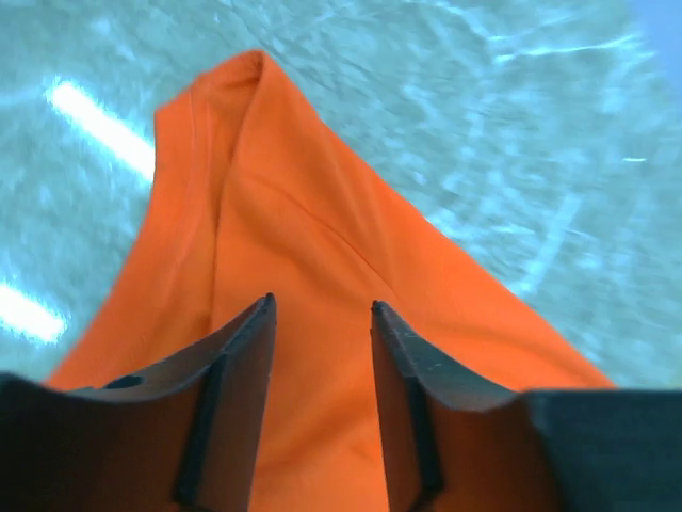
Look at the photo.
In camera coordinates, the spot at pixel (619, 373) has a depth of 43.1 centimetres.
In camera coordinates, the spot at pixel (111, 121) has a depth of 21.0 centimetres.
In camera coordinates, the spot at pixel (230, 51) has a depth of 23.1 centimetres.
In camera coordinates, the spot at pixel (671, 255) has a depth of 45.1 centimetres.
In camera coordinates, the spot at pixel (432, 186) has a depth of 30.1 centimetres.
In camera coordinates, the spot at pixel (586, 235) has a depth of 38.3 centimetres.
